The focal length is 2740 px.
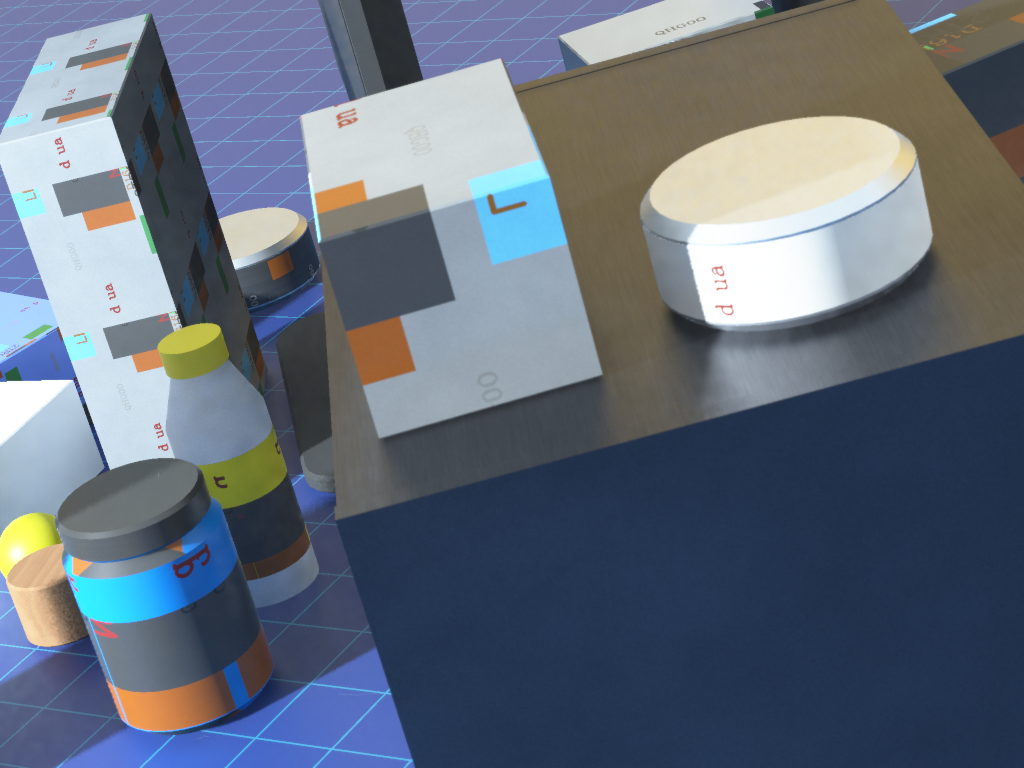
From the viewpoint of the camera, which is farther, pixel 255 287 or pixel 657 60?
pixel 255 287

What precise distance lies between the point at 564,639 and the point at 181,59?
4.543ft

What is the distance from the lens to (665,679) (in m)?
0.800

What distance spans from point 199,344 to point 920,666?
1.696ft

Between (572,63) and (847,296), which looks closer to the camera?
(847,296)

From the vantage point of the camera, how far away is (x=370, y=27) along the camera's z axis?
135.9 centimetres

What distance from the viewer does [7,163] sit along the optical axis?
1.303 meters

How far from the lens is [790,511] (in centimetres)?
78.1

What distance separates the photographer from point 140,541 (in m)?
1.152

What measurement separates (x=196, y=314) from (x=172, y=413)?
5.30 inches

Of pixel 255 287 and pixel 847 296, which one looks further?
pixel 255 287

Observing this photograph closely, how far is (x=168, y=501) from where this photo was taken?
1163 mm

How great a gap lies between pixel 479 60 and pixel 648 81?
2.967 ft

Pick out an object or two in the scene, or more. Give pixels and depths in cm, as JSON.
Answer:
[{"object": "box", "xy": [121, 225], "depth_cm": 131.7}, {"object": "bottle", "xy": [237, 461], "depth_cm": 125.1}]

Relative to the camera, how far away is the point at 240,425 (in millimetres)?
1247

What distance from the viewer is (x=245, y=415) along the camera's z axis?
125.0 centimetres

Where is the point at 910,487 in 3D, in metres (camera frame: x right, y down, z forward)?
(0.114, 0.030, 0.781)

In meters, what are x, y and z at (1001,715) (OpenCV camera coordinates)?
(0.146, 0.099, 0.815)
